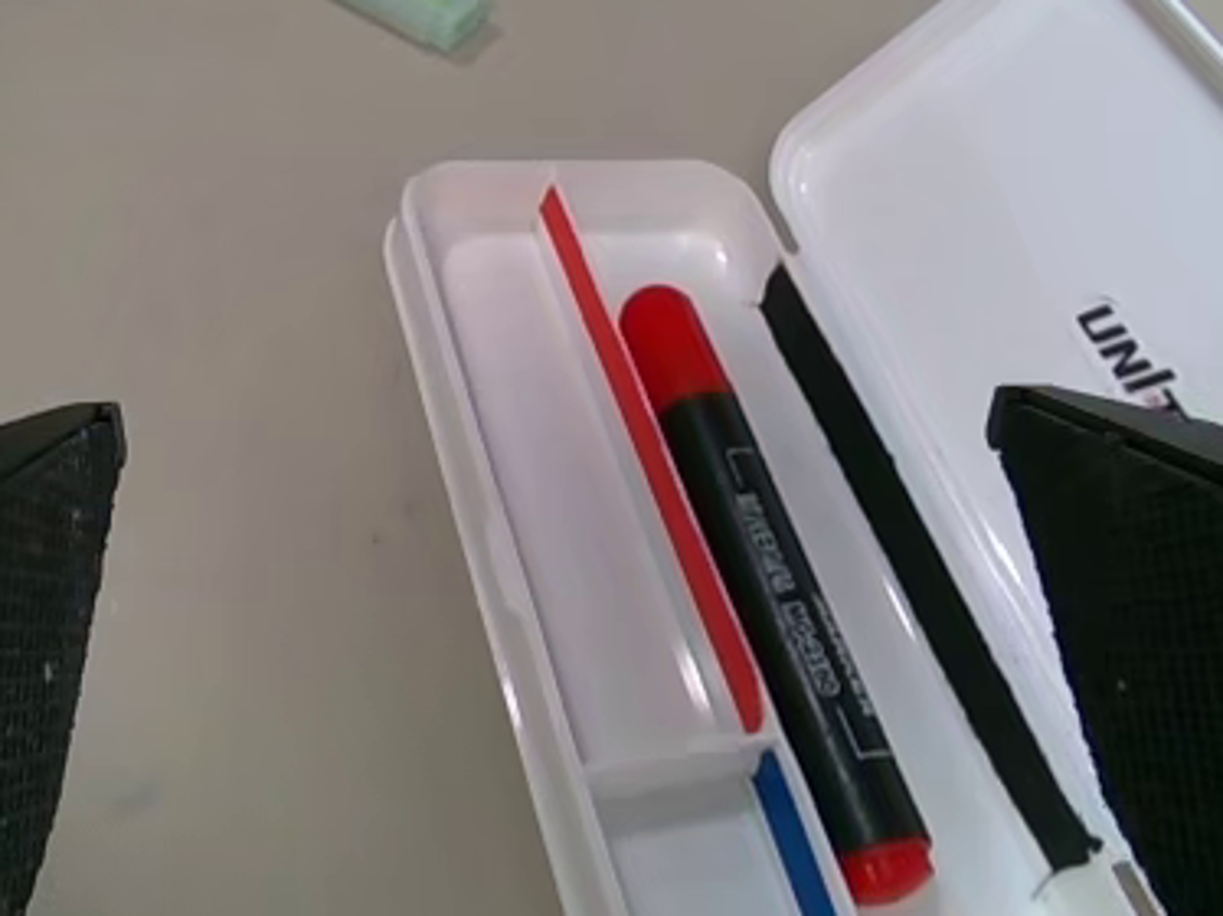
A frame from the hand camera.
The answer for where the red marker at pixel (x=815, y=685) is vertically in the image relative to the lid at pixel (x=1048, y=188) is down.
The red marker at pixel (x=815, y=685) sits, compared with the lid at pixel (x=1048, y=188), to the left in the photo.
